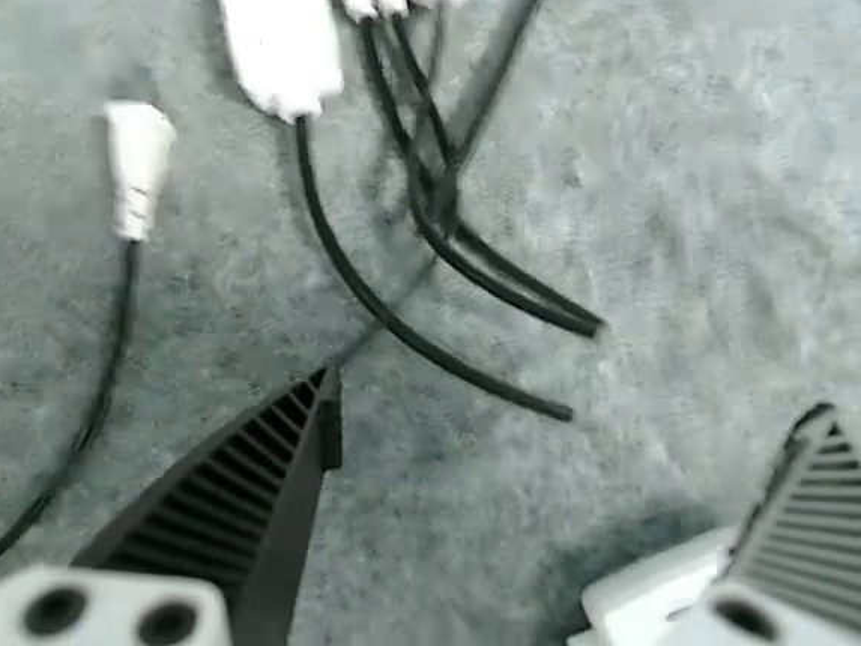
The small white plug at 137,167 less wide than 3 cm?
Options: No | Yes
Yes
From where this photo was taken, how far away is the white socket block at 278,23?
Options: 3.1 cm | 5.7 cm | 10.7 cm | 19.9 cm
19.9 cm
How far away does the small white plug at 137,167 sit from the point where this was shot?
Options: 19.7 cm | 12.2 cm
19.7 cm
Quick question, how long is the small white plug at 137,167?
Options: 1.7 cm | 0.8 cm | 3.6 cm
3.6 cm
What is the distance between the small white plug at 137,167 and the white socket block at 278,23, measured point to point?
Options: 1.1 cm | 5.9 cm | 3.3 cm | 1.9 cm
5.9 cm
